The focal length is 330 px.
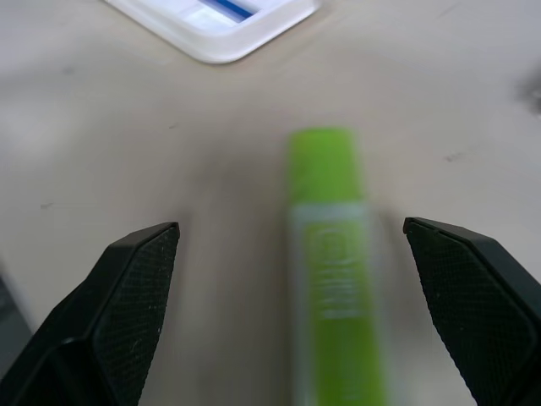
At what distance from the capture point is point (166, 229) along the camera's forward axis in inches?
3.54

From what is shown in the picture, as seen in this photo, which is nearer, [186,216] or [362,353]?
[362,353]

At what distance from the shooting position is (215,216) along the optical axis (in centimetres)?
11.6

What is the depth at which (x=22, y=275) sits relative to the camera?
109mm

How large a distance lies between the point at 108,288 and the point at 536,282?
3.15 inches

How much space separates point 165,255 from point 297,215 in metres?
0.04

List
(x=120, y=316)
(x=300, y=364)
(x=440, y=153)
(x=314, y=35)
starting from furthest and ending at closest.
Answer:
(x=314, y=35)
(x=440, y=153)
(x=300, y=364)
(x=120, y=316)

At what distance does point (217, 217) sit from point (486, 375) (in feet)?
0.28

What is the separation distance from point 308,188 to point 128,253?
0.06m

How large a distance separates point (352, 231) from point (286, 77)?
9.1 cm

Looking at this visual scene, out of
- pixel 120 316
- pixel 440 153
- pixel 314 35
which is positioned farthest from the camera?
pixel 314 35

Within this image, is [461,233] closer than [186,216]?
Yes

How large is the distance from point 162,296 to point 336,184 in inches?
2.43

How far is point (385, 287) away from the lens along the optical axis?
9.8 centimetres

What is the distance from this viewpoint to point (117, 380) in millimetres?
61

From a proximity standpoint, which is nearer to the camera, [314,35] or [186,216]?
[186,216]

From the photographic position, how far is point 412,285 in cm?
9.8

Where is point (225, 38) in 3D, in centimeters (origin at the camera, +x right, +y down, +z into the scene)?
(-2.0, -8.1, 16.3)

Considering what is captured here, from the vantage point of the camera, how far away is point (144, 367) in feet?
0.24

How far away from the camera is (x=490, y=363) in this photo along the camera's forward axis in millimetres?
64

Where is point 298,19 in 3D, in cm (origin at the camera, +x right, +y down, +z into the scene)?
(1.8, -9.9, 18.0)

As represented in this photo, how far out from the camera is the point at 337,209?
0.338ft

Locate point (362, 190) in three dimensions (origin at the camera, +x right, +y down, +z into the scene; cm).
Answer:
(3.4, -0.4, 11.6)
